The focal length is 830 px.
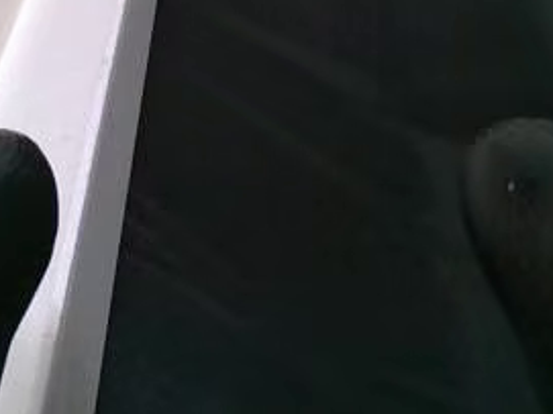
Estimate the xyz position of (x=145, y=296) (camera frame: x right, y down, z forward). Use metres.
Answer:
(-0.027, 0.018, 0.173)

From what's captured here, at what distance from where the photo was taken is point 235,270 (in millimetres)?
177

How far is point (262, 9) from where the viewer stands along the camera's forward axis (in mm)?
257

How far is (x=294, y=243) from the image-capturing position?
0.593 ft

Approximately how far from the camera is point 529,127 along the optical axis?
0.094m

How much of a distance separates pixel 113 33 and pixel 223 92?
0.042 metres

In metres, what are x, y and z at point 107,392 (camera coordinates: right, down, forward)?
(-0.032, 0.034, 0.156)

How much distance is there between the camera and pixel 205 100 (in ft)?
0.727

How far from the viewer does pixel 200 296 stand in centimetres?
17.2

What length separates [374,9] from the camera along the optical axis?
0.252 metres

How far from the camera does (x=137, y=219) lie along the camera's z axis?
0.620 feet

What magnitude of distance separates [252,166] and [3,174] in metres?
0.118

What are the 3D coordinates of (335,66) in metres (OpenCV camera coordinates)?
(0.016, -0.039, 0.230)

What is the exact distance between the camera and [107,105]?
176 millimetres
